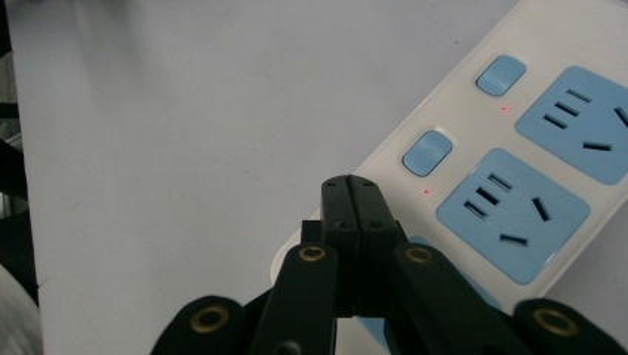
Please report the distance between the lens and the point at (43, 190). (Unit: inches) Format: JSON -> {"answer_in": 7.9}
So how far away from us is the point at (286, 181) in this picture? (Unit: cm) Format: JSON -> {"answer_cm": 15.9}
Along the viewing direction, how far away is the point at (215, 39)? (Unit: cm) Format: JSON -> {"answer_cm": 20.9}
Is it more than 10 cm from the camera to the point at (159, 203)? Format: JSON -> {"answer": true}
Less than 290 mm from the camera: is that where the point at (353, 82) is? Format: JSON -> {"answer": true}
